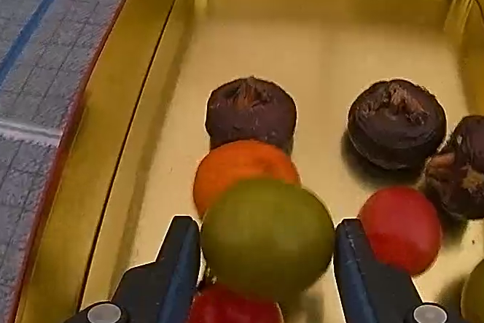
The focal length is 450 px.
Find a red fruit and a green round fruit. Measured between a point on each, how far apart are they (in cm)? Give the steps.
Red fruit: pixel (401, 223), depth: about 13.8 cm
Green round fruit: pixel (267, 236), depth: about 10.3 cm
Offset in the image plane: about 4.4 cm
Depth offset = 13.8 - 10.3 = 3.5 cm
Distance = sqrt(offset in the image plane^2 + depth offset^2) = sqrt(4.4^2 + 3.5^2) = 5.6 cm
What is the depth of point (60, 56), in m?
0.217
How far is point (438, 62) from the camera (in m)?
0.215
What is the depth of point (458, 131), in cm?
15.3
